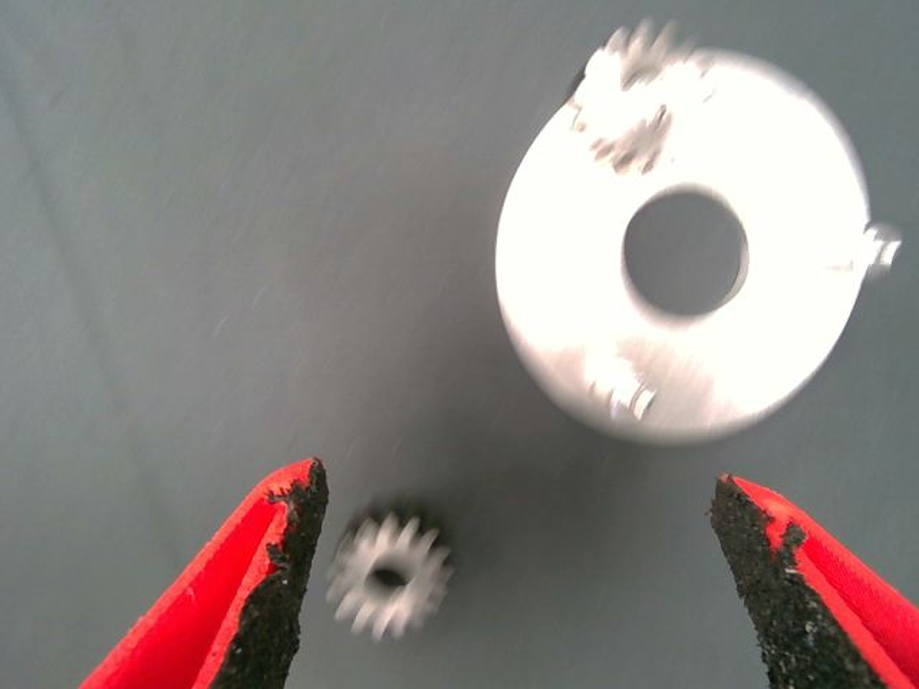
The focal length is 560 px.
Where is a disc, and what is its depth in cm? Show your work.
Location: (559, 302)
Opposite edges: (571, 412), (794, 81)
Span in pixels = √((794 - 571)² + (412 - 81)²) = 399 px
True span ≈ 14.2 cm
Depth = focal length · true span / span in pixels = 560 · 14.2 / 399 = 19.9 cm
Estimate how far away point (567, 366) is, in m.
0.207
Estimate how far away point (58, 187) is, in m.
0.189
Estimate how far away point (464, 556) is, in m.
0.219
